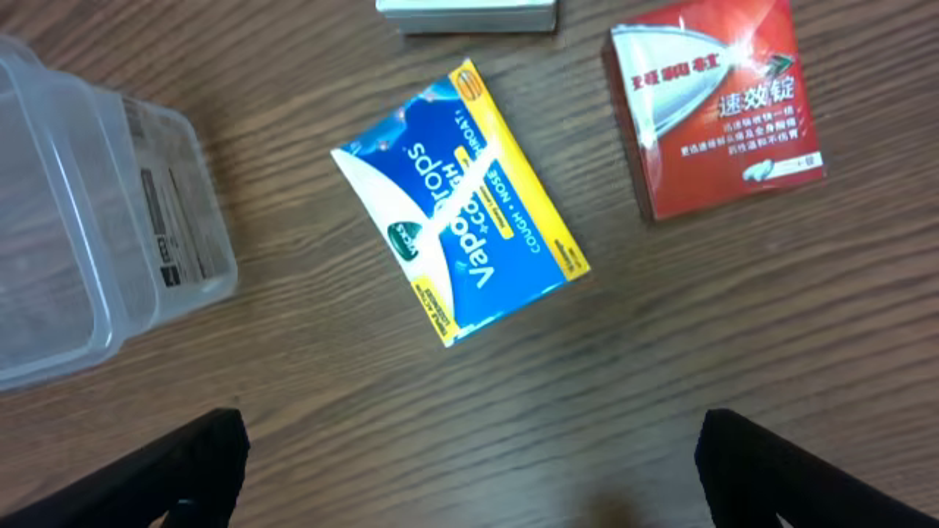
Let me know the depth of the container located at (119,258). Measure in millimetres. -> 192
Gripper needs to go left or right to reach the container located at (119,258)? -> left
